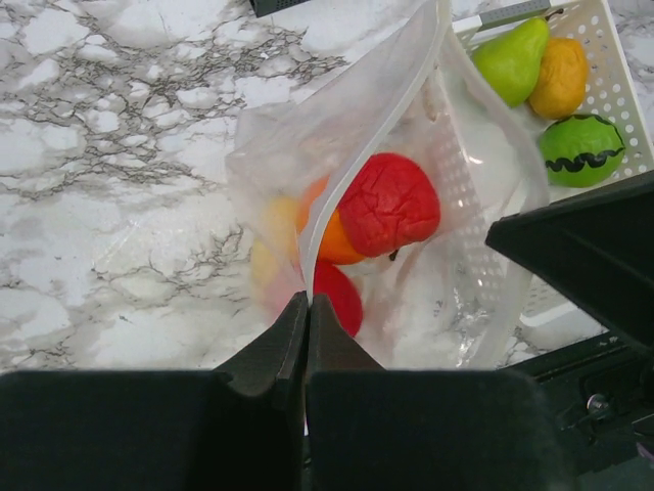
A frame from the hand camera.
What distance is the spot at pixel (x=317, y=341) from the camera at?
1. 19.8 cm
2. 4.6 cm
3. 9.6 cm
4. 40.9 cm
3. 9.6 cm
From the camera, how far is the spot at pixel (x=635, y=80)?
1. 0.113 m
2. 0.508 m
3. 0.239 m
2. 0.508 m
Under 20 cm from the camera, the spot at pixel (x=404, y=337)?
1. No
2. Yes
1. No
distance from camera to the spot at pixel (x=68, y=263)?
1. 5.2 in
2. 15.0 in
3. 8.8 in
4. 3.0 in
2. 15.0 in
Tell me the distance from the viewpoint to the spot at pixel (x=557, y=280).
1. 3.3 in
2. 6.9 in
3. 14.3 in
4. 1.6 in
2. 6.9 in
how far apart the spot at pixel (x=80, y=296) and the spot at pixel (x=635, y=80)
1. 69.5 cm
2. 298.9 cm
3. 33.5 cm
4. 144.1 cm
1. 69.5 cm
